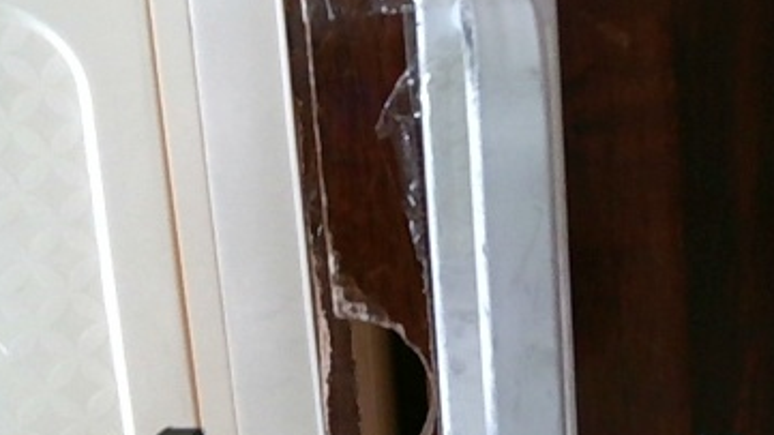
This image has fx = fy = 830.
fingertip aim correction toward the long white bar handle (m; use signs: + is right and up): (0.011, 0.028)
